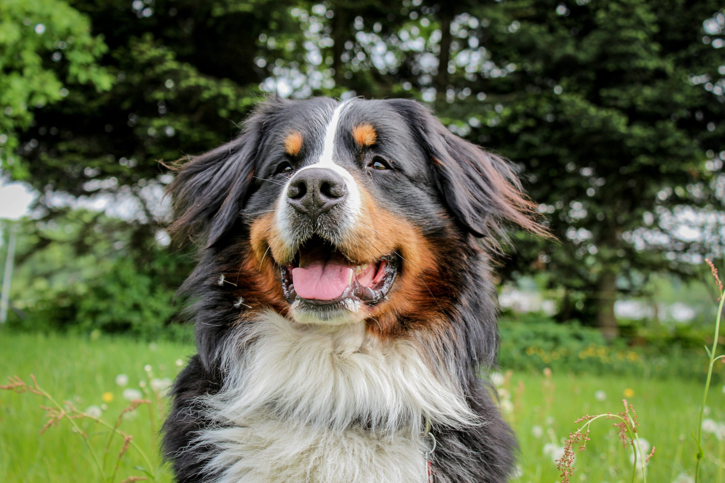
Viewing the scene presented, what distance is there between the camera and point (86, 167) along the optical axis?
33.5 feet

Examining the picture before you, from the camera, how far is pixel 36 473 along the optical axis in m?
2.80

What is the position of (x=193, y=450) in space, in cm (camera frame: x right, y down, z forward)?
(-72, 89, 218)

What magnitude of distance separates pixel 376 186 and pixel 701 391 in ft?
22.8

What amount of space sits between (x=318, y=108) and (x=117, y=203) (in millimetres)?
9585

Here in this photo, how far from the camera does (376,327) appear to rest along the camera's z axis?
229cm

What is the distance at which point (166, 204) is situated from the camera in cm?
325

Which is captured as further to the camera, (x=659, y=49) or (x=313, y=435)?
(x=659, y=49)

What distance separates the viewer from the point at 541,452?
3.62 metres

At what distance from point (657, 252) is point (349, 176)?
10474mm

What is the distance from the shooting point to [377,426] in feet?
7.13

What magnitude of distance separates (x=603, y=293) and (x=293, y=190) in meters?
10.9

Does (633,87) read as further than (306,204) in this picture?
Yes

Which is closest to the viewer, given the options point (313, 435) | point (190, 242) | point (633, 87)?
point (313, 435)

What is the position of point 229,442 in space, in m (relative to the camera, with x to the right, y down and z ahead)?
(-0.56, 0.84, 2.15)

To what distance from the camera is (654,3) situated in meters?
9.77

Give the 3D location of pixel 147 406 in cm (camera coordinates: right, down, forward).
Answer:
(-167, 128, 399)

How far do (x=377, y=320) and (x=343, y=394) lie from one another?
0.35 metres

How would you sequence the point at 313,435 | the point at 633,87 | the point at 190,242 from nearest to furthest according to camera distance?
the point at 313,435
the point at 190,242
the point at 633,87

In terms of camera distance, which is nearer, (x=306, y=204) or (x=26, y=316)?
(x=306, y=204)

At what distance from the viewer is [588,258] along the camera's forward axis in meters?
10.4

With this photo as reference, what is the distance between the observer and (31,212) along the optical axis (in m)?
10.6

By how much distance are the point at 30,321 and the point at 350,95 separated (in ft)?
25.1
